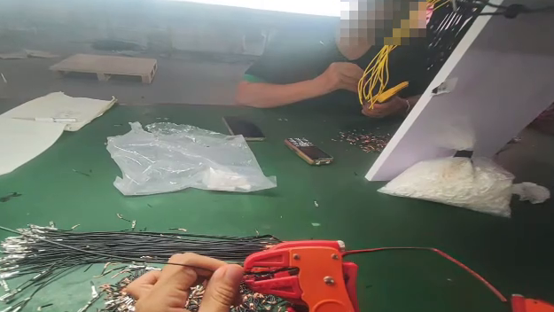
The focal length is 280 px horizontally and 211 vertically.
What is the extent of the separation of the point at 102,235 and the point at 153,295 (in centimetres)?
22.2

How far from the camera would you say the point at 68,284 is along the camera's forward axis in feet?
0.768

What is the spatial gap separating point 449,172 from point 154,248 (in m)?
0.472

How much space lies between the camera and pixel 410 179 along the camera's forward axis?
522 mm

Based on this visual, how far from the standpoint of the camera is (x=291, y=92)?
83.4 cm

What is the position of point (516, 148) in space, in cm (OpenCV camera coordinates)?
(66.5, -1.3, 92.9)

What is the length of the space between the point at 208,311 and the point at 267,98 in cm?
78.4

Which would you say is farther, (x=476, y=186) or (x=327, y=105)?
(x=327, y=105)

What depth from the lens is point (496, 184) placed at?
49.7 cm

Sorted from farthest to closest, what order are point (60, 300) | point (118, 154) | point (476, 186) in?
point (476, 186), point (118, 154), point (60, 300)

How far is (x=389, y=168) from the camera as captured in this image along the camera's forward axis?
55.5 cm

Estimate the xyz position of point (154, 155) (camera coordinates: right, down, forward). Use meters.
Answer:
(-0.206, -0.002, 0.454)

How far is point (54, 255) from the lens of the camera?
0.850 ft

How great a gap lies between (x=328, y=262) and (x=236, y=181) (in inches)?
11.43

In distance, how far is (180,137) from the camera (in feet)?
1.837

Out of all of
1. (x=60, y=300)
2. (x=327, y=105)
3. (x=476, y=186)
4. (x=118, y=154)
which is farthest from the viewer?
(x=327, y=105)

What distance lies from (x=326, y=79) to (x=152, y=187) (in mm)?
583

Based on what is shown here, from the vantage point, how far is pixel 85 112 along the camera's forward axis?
26.06 inches

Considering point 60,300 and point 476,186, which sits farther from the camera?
point 476,186

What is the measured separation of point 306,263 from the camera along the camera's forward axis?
6.98 inches

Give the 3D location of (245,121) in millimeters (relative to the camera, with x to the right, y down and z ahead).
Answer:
(-88, -117, 779)

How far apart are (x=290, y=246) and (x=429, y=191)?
0.398 meters
